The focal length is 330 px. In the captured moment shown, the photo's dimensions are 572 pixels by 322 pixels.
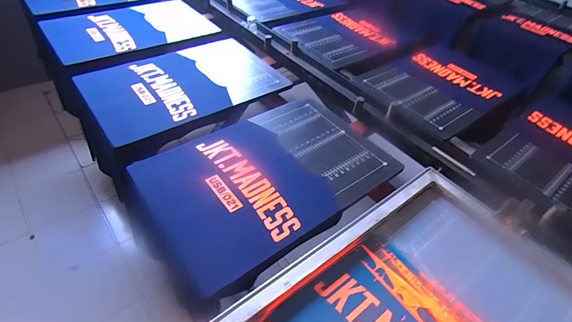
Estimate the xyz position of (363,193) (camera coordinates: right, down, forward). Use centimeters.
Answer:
(19.0, 8.0, 79.7)

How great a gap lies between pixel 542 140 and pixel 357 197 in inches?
25.60

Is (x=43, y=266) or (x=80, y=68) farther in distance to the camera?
(x=43, y=266)

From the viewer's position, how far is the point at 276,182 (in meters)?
0.81

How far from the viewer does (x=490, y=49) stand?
161.8cm

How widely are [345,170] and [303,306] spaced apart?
363 mm

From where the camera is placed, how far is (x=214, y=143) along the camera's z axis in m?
0.86

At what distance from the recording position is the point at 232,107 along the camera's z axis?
96.2 centimetres

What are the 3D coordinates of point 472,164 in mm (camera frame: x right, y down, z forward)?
(513, 10, 898)

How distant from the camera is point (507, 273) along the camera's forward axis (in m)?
0.66

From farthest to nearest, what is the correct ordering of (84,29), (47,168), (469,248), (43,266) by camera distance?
(47,168) > (43,266) > (84,29) > (469,248)

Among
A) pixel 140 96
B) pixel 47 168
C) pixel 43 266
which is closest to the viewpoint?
pixel 140 96

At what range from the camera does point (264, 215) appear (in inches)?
28.38

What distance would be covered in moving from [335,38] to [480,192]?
2.760 ft

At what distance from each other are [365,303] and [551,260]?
1.346ft

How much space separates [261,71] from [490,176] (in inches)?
30.70

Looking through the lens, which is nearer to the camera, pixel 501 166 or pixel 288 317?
pixel 288 317

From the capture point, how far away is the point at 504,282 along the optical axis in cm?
64.8

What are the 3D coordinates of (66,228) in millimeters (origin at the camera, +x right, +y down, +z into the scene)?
(-1020, 313, 1513)

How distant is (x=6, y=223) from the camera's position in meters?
1.44

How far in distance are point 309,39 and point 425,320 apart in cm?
111.5

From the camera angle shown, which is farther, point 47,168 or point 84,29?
point 47,168

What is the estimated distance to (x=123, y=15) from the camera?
1.25 m
